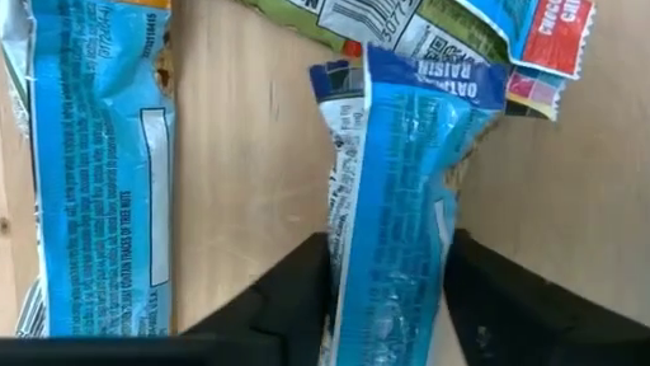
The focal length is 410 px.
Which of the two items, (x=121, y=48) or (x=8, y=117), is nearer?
(x=121, y=48)

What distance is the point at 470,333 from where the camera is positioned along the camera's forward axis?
8.7 cm

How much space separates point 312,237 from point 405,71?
0.046m

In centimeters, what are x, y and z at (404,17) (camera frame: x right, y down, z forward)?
(1.6, -3.4, 8.2)

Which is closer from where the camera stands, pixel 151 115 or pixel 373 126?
pixel 373 126

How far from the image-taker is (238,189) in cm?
11.2

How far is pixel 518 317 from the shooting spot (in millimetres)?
67

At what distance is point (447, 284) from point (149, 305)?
3.00 inches

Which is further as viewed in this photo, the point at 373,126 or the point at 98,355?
the point at 373,126

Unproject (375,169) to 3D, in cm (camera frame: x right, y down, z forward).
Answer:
(1.0, -0.3, 7.9)

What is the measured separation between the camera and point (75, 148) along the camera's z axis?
0.090 metres

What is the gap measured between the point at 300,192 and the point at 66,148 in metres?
0.054

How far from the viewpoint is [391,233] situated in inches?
3.27

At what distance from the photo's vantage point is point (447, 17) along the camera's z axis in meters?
0.080

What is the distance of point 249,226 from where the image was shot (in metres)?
0.114

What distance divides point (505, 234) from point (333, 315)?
0.053m

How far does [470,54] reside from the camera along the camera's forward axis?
84 mm

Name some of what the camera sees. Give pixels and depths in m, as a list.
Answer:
- blue bar (394, 207): 0.082 m
